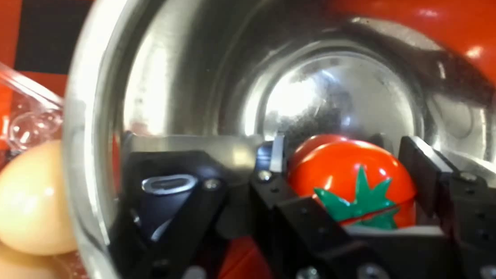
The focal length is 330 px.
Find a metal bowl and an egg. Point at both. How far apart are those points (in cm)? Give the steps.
Metal bowl: at (287, 78), depth ≈ 17.6 cm
Egg: at (33, 218), depth ≈ 11.3 cm
Gap across the image ≈ 10.4 cm
Depth gap = 17.6 − 11.3 = 6.3 cm
Distance = √(gap across the image² + depth gap²) = √(10.4² + 6.3²) = 12.2 cm
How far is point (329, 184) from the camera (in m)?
0.13
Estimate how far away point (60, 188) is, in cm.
11.7
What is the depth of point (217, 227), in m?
0.10
